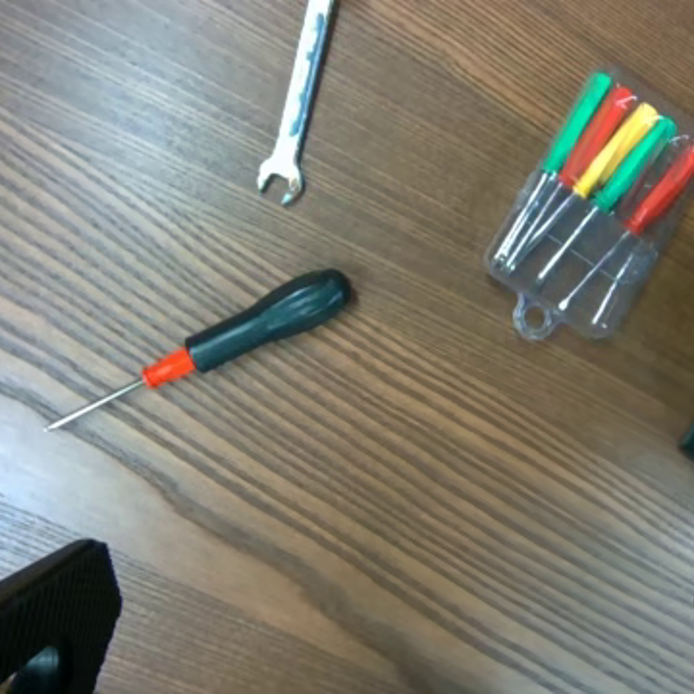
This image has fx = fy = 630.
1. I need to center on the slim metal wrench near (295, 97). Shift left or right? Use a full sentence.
The slim metal wrench near (295, 97) lies to the gripper's left.
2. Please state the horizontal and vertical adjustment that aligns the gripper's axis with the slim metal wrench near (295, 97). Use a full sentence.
It's 5.3 cm to the left and 5.0 cm up in the gripper's frame.
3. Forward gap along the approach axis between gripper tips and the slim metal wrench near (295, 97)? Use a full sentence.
Along the gripper's pointing direction, the slim metal wrench near (295, 97) lies ahead of the fingertips by 23.1 cm.
